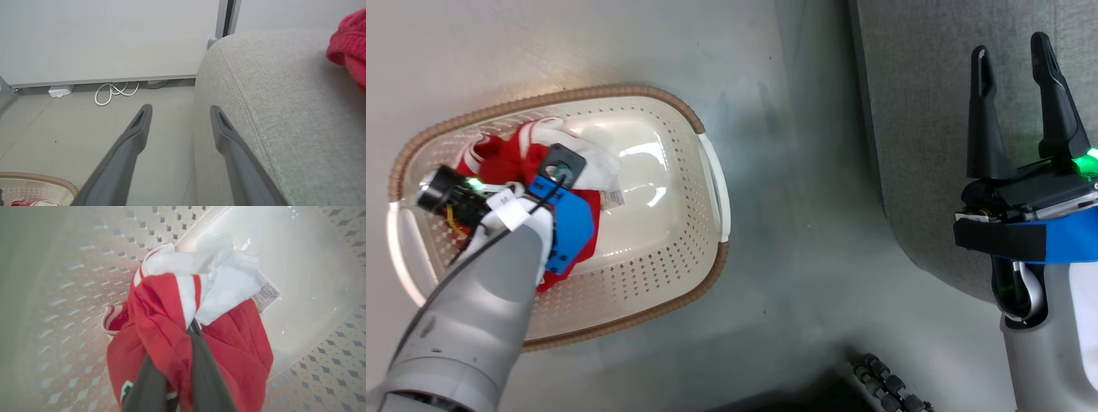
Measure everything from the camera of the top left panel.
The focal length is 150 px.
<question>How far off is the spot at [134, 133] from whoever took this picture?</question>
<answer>7.8 cm</answer>
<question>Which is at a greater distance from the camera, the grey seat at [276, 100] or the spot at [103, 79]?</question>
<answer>the spot at [103, 79]</answer>
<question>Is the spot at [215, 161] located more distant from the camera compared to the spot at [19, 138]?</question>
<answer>nope</answer>
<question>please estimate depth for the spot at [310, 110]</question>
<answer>11.9 cm</answer>
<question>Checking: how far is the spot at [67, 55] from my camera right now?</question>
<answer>57.2 cm</answer>
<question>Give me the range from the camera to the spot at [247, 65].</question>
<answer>19.4 cm</answer>
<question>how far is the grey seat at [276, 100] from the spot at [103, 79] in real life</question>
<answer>69.4 cm</answer>
